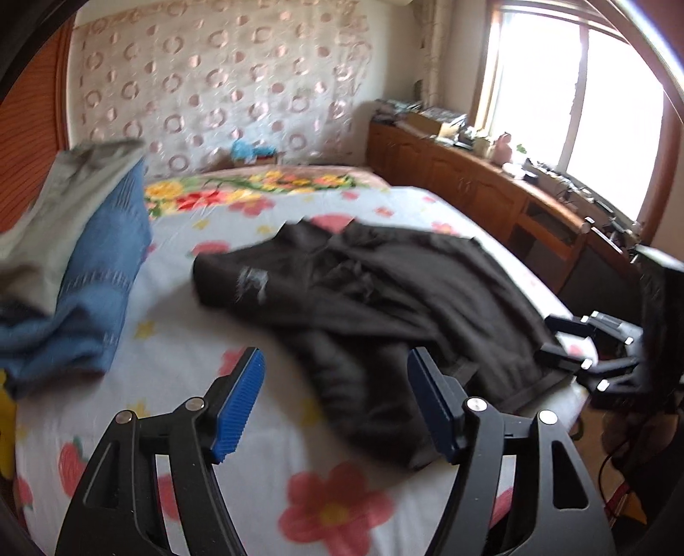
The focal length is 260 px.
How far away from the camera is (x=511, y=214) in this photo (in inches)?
42.21

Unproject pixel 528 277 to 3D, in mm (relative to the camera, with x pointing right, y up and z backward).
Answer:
(288, 19, -318)

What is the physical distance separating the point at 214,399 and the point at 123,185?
225 millimetres

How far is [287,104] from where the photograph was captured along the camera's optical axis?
60.76 inches

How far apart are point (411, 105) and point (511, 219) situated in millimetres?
1179

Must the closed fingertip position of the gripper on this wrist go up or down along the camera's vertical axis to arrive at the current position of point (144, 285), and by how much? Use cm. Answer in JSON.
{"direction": "up", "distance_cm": 4.0}

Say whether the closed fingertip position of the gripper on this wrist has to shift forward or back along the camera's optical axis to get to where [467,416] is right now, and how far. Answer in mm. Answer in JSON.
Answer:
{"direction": "back", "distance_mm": 63}

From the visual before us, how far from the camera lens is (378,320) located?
0.688 ft

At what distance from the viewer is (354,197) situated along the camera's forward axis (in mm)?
408

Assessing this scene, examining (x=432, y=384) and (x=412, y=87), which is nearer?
(x=432, y=384)

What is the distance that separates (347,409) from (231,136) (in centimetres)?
196.1

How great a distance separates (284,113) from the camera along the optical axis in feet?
5.216

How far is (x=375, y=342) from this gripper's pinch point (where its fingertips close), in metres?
0.074

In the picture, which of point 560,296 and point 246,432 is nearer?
point 246,432

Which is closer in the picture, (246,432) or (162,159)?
(246,432)

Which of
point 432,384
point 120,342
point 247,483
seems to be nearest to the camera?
point 432,384

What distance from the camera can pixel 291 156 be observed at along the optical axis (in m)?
1.828

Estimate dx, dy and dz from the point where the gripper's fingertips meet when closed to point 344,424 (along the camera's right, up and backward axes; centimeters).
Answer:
(0.6, -4.4, -1.0)

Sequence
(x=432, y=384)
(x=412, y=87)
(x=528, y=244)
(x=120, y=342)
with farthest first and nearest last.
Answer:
(x=412, y=87) > (x=528, y=244) > (x=120, y=342) > (x=432, y=384)

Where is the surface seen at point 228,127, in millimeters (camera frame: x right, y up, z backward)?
(-739, 1131, -1497)

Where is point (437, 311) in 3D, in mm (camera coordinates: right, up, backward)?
(93, -19, -227)

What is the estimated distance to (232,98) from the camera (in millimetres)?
1358

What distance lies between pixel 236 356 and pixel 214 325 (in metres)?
0.036

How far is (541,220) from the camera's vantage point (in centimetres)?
95.0

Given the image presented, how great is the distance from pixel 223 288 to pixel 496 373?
0.231 metres

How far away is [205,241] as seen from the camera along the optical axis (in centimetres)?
27.5

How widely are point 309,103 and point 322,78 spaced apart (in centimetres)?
23.2
